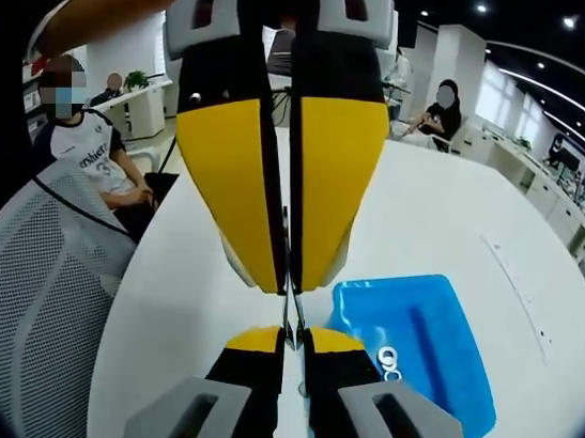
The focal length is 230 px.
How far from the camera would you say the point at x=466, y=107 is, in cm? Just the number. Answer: 295.4
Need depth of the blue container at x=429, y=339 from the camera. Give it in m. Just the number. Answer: 0.175
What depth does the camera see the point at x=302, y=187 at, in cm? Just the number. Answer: 4.8
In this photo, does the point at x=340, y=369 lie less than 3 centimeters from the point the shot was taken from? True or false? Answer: False.
